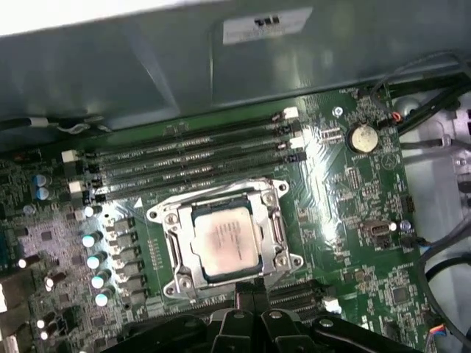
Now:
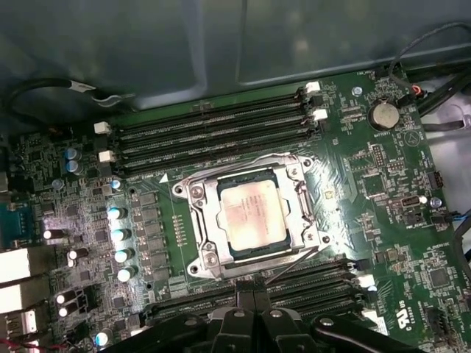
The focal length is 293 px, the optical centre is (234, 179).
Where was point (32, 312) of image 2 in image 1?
[13, 337]
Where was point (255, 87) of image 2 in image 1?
[232, 107]
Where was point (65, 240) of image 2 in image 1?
[42, 264]
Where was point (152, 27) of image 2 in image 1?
[111, 80]
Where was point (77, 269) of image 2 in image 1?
[56, 292]
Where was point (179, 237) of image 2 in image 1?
[155, 260]
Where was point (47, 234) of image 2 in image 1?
[22, 263]
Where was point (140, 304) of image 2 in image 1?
[119, 322]
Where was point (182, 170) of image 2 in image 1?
[157, 195]
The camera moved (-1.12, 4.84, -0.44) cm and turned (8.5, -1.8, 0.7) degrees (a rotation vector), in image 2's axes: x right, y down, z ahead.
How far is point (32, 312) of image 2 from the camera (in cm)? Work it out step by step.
Same point in image 1: (13, 337)
Lens distortion: small
Without the rotation = (13, 337) rotated by (-8.5, 1.8, -0.7) degrees = (9, 397)
Disparity in y = 397 - 312 = 85 px
Pixels from centre = 397 - 179 = 218 px
Depth = (focal length * move down - pixels from centre * move ahead) / disparity = (293 * 4.84 - 218 * (-0.44)) / 85 = (1418.12 - (-95.92)) / 85 = 1514.04 / 85 = 17.8 cm
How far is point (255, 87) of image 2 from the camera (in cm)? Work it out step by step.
Same point in image 1: (232, 107)
Lens distortion: small
Without the rotation = (232, 107) rotated by (-8.5, 1.8, -0.7) degrees = (241, 152)
Disparity in y = 152 - 87 = 65 px
Pixels from centre = 152 - 179 = -27 px
Depth = (focal length * move down - pixels from centre * move ahead) / disparity = (293 * 4.84 - (-27) * (-0.44)) / 65 = (1418.12 - 11.88) / 65 = 1406.24 / 65 = 21.6 cm
